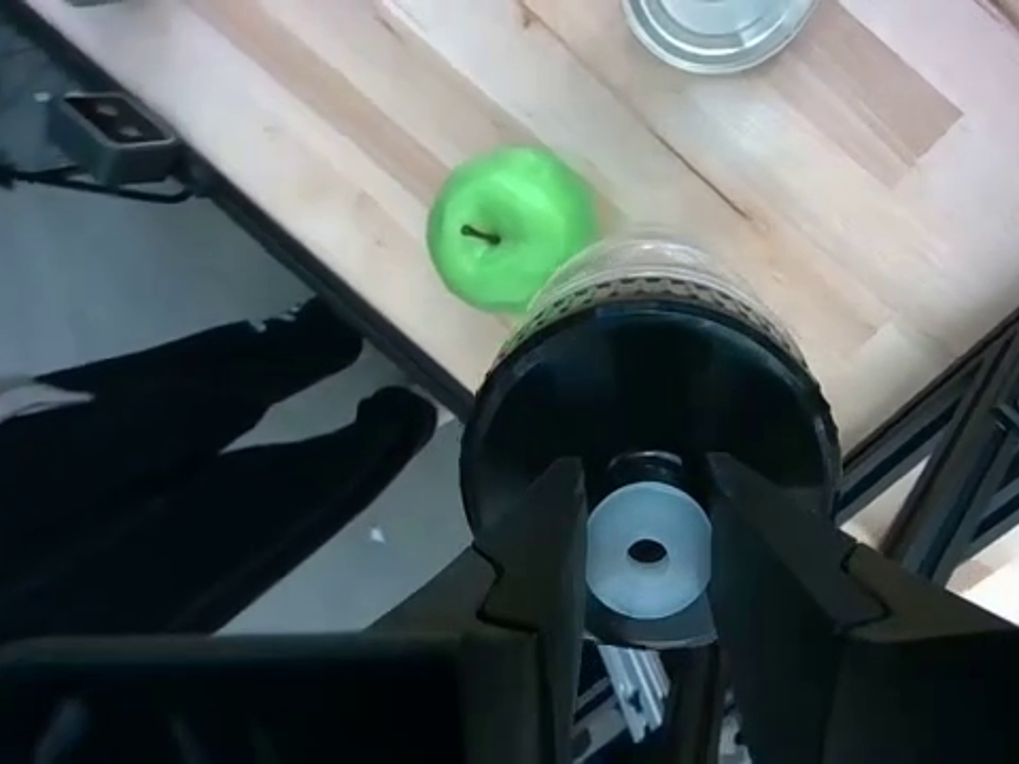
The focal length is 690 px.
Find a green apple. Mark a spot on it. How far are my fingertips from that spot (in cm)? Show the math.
Where the fingertips would meet: at (657, 495), depth ≈ 10.9 cm
Green apple: at (512, 213), depth ≈ 30.1 cm
Forward = object depth - fingertip depth = 30.1 - 10.9 = 19.2 cm
Right of the fingertips ≈ -4.5 cm
Down from the fingertips ≈ -9.0 cm
Distance = sqrt(forward^2 + right^2 + down^2) = sqrt(19.2^2 + (-4.5)^2 + (-9.0)^2) = 21.7 cm
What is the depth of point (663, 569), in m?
0.106
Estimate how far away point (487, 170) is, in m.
0.306
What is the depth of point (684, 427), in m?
0.116
